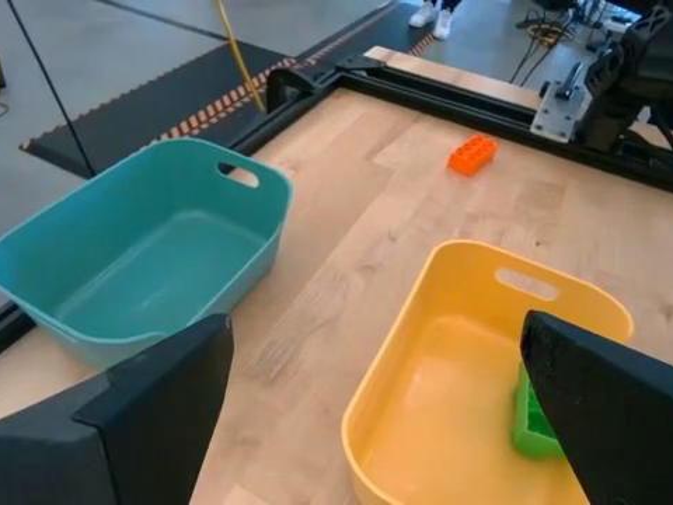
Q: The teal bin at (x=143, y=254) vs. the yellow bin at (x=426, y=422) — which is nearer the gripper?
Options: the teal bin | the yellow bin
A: the yellow bin
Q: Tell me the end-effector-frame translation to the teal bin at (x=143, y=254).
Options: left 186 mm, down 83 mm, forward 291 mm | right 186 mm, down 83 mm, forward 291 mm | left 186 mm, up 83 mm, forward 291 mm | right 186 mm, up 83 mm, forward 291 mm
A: left 186 mm, down 83 mm, forward 291 mm
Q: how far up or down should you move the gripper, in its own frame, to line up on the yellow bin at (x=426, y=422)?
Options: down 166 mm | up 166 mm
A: down 166 mm
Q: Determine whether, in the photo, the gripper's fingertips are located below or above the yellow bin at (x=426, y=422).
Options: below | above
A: above
